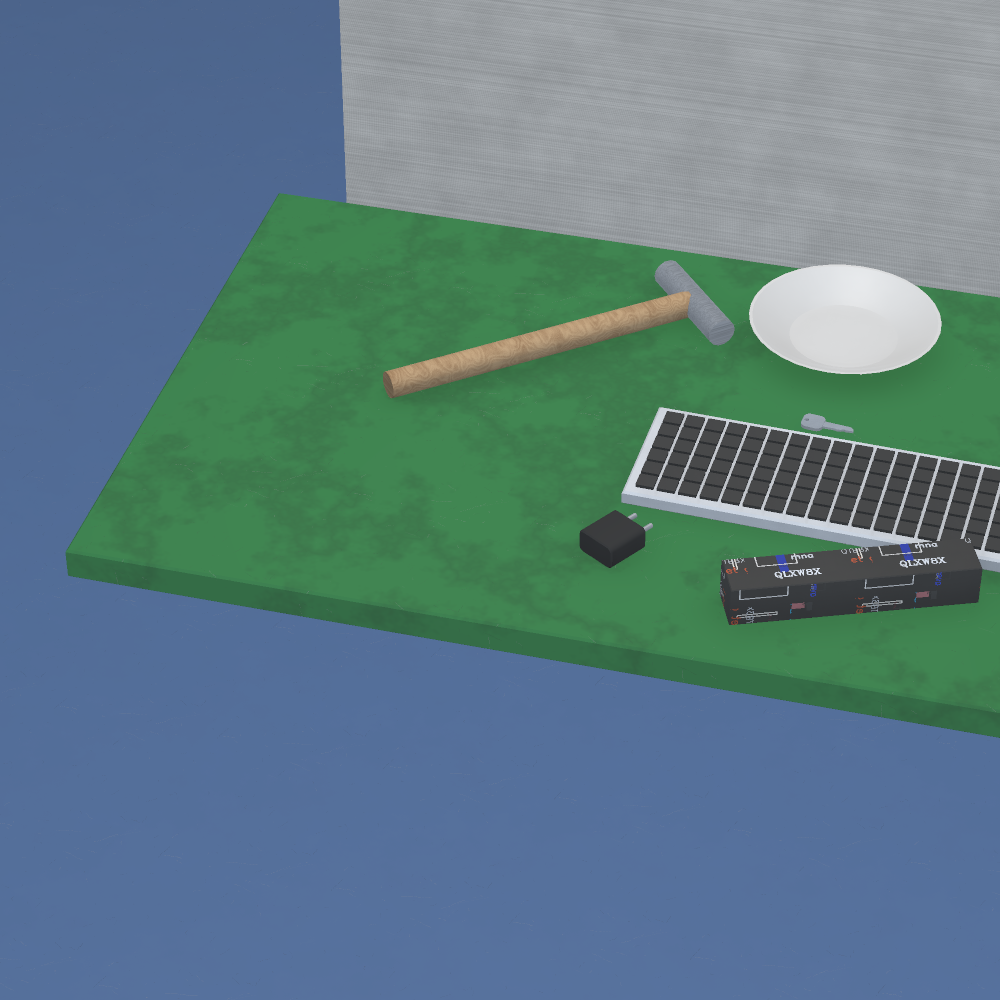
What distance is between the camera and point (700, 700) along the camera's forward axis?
352.6 cm

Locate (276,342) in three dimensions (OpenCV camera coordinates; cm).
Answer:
(-20.8, -14.6, 284.0)

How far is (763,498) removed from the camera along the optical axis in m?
2.628

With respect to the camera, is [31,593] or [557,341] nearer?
[557,341]

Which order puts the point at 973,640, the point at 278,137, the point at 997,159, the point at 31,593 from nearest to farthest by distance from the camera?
the point at 973,640 → the point at 997,159 → the point at 31,593 → the point at 278,137

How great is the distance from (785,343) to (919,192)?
1.295ft

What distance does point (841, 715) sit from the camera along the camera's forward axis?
350.5 centimetres

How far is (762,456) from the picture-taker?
2675 millimetres

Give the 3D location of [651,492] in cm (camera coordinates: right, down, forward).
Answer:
(13.1, -0.6, 264.0)

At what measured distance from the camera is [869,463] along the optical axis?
105.20 inches

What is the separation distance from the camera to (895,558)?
253.2cm

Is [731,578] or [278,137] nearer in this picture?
[731,578]

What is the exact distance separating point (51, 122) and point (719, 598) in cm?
224.4

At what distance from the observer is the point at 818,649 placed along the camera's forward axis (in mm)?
2499

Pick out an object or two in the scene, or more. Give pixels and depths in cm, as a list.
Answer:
- box (850, 581): 251.1 cm
- key (820, 423): 273.6 cm

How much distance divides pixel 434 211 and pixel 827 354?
644 mm

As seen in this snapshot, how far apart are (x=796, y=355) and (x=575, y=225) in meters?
0.529

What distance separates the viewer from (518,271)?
115.44 inches
